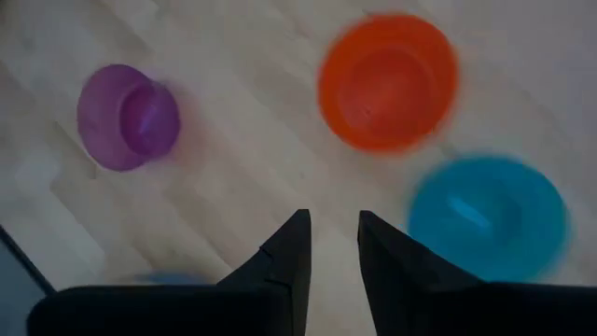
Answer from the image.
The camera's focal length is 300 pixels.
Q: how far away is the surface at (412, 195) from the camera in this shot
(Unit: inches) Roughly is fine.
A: 12
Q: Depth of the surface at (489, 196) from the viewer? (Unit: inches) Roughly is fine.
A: 11
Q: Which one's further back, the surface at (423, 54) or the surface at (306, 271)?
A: surface at (423, 54)
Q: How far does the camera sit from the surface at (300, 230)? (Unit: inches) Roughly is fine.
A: 3
